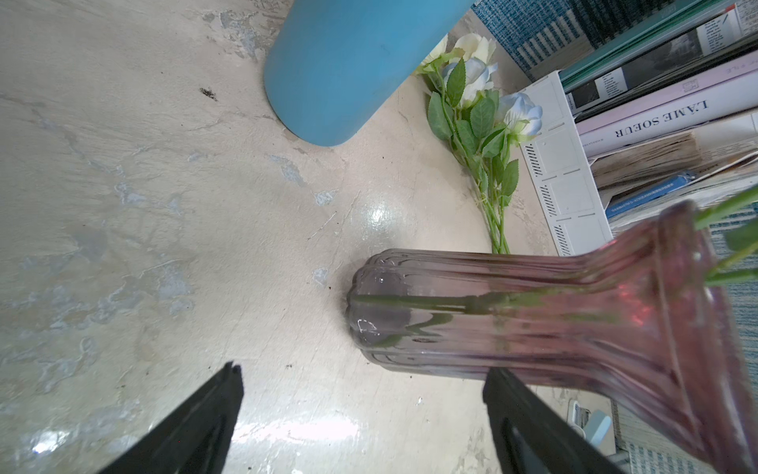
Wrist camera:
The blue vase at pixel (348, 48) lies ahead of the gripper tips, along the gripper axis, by 0.129 meters.
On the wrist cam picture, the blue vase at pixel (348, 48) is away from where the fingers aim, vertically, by 0.108 meters up.
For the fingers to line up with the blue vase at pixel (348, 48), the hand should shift 0.011 meters left.
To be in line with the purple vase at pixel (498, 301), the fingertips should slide 0.073 meters right.
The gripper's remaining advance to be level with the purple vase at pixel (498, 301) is 0.052 meters.
